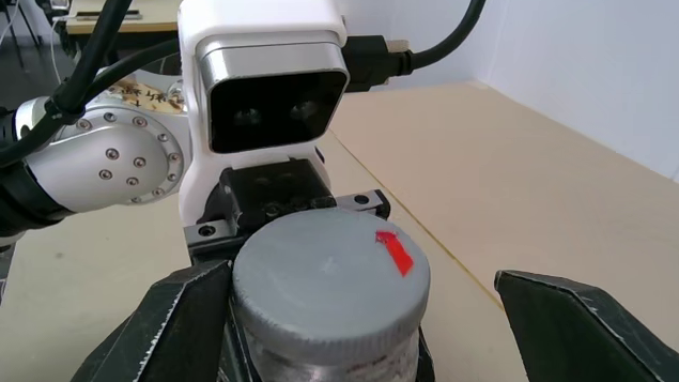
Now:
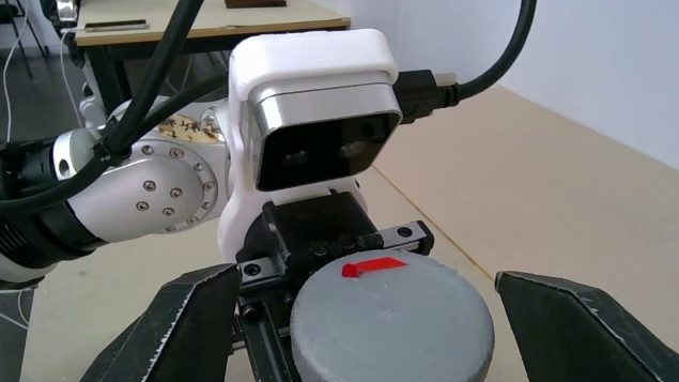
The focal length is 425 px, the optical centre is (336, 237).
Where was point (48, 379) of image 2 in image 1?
[17, 358]
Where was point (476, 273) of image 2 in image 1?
[454, 267]
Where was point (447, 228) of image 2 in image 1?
[428, 223]
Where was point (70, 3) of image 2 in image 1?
out of view
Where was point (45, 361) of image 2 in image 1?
[15, 340]
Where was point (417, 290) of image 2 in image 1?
[361, 249]
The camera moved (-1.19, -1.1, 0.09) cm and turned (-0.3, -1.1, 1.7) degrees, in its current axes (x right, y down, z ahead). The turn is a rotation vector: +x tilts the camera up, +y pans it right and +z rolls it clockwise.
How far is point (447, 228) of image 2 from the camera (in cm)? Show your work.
Match in image 1: (428, 223)
Lens distortion: small
With the camera's turn undone = (428, 223) rotated by (0.3, 1.1, -1.7) degrees = (436, 218)
Parallax in x = 436 − 447 = -11 px
Pixels from centre = 436 − 336 = 100 px
Depth = (focal length × move right − pixels from centre × move ahead) / parallax = (425 × (-1.19) − 100 × 0.09) / (-11) = (-505.75 − 9) / (-11) = -514.75 / (-11) = 46.8 cm
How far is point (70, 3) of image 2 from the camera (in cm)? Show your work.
Match in image 1: out of view, so can't triangulate
Depth ≈ 118.9 cm
